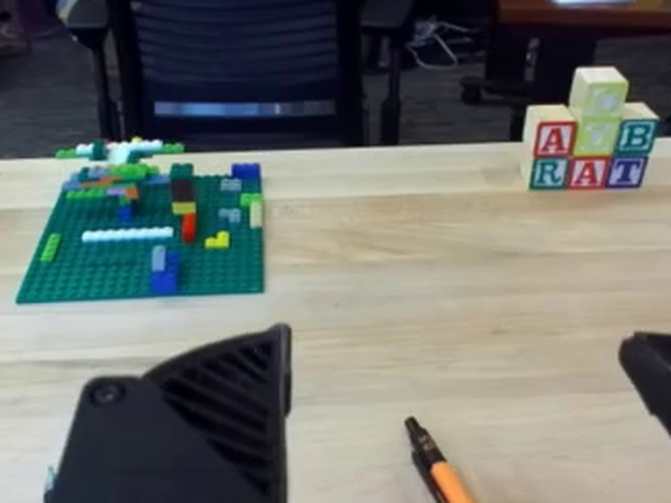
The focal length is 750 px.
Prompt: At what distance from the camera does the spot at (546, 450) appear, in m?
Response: Along the camera's viewing axis, the spot at (546, 450) is 0.378 m out.

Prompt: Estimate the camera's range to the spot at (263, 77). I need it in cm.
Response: Seen from the camera, the spot at (263, 77) lies at a depth of 136.6 cm.

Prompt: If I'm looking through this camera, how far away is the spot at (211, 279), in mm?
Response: The spot at (211, 279) appears at a camera distance of 487 mm.

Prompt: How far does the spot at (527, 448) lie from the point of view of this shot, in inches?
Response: The spot at (527, 448) appears at a camera distance of 14.9 in.

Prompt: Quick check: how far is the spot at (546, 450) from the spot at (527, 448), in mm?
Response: Straight-line distance, the spot at (546, 450) to the spot at (527, 448): 9 mm.

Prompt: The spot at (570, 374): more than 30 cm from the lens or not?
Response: yes

